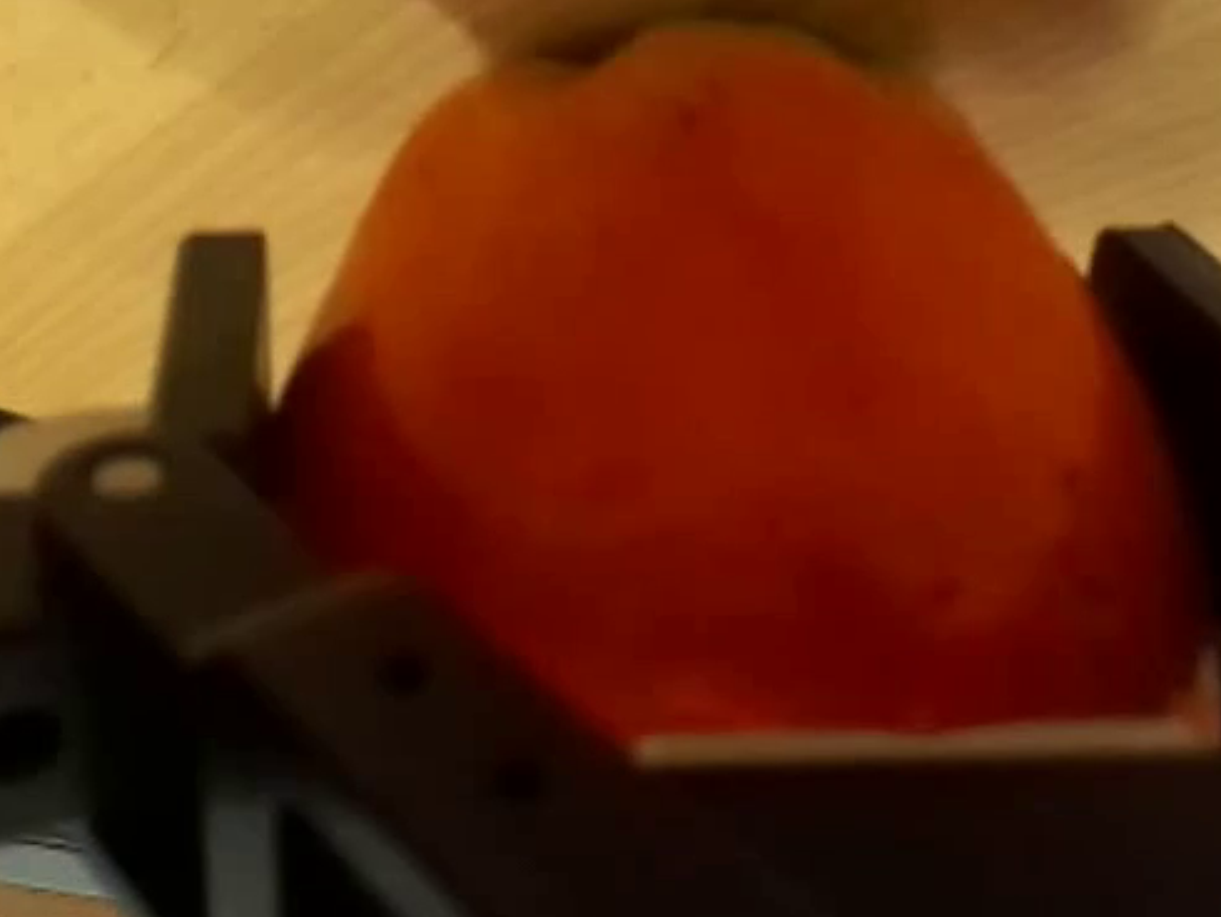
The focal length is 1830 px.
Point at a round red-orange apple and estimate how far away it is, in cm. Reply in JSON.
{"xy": [716, 439], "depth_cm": 11.6}
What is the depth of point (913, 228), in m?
0.13
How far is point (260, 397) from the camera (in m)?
0.14
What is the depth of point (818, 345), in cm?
12.0
